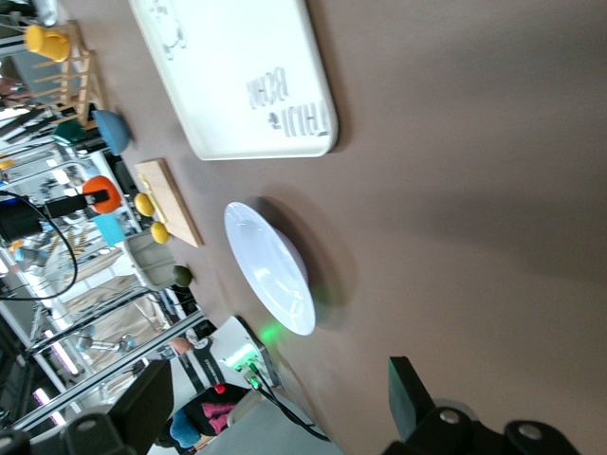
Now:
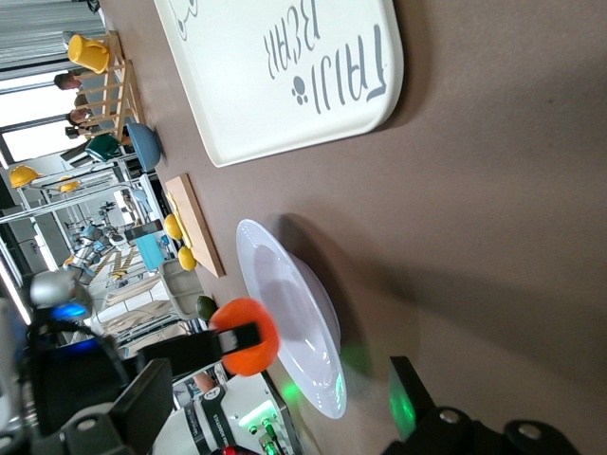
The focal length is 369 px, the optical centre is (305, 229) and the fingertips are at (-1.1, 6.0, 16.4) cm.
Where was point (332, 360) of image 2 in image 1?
[304, 295]
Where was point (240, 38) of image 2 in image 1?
[226, 77]
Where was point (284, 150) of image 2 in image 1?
[262, 157]
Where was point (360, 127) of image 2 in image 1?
[315, 153]
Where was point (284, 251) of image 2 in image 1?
[267, 224]
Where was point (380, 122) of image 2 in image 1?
[327, 152]
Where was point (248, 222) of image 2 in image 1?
[236, 204]
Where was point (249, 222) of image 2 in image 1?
[238, 204]
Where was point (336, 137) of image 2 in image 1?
[299, 156]
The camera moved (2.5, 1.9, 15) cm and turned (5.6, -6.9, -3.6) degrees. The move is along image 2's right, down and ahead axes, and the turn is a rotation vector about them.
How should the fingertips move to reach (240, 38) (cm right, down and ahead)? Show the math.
Match in image 1: (226, 77)
Lens distortion: small
Without the rotation = (226, 77) rotated by (-5.6, 6.9, 3.6) degrees = (281, 117)
Shift in y = 117 - 38 = 79 px
Pixels from centre = 117 - 229 = -112 px
Depth = (focal length * move down - pixels from centre * move ahead) / shift = (369 * 1.9 - (-112) * 15) / 79 = (701.1 - (-1680)) / 79 = 2381.1 / 79 = 30.1 cm
Right of the camera: about -5.4 cm
Down from the camera: about -15.7 cm
Offset = (right, down, depth) - fingertips = (-5.4, -15.7, 30.1) - (-1.1, 6.0, 16.4) = (-4.3, -21.7, 13.7) cm
Between the fingers? no
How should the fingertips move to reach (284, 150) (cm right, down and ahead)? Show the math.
Match in image 1: (262, 157)
Lens distortion: small
Without the rotation = (262, 157) rotated by (-5.6, 6.9, 3.6) degrees = (310, 193)
Shift in y = 193 - 150 = 43 px
Pixels from centre = 193 - 229 = -36 px
Depth = (focal length * move down - pixels from centre * move ahead) / shift = (369 * 1.9 - (-36) * 15) / 43 = (701.1 - (-540)) / 43 = 1241.1 / 43 = 28.9 cm
Right of the camera = (x - centre x) * depth / focal length = (284 - 305) * 28.9 / 369 = -1.6 cm
Down from the camera = (y - centre y) * depth / focal length = (150 - 229) * 28.9 / 369 = -6.2 cm
Offset = (right, down, depth) - fingertips = (-1.6, -6.2, 28.9) - (-1.1, 6.0, 16.4) = (-0.5, -12.2, 12.5) cm
Between the fingers? no
